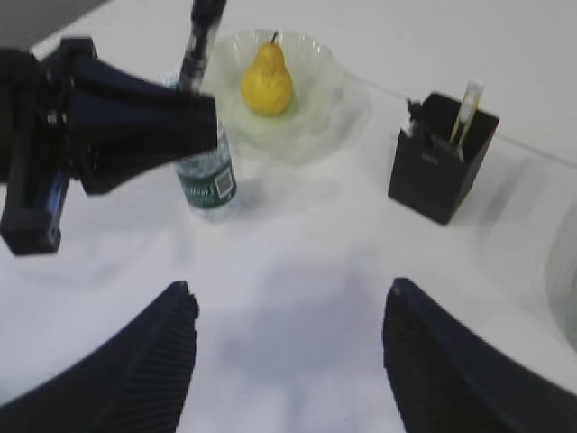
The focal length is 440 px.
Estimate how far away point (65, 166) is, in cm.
23.8
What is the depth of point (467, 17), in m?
0.737
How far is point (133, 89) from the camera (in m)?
0.229
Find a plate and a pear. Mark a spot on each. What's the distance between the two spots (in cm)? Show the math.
Plate: pixel (329, 108), depth ≈ 62.4 cm
Pear: pixel (268, 79), depth ≈ 58.2 cm
Gap in the image plane ≈ 8.9 cm
Depth gap = 62.4 − 58.2 = 4.2 cm
Distance = √(gap in the image plane² + depth gap²) = √(8.9² + 4.2²) = 9.8 cm
